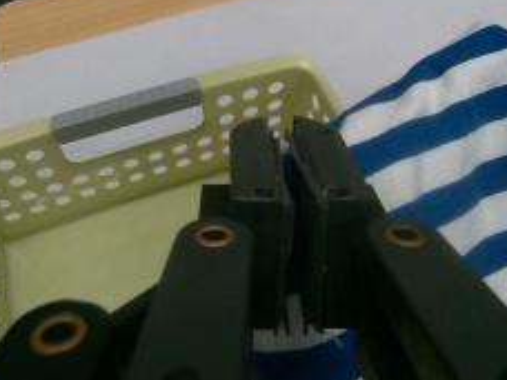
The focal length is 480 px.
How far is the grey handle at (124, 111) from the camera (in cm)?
24.3
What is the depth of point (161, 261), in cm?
28.8
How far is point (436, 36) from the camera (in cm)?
38.5
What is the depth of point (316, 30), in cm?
39.2
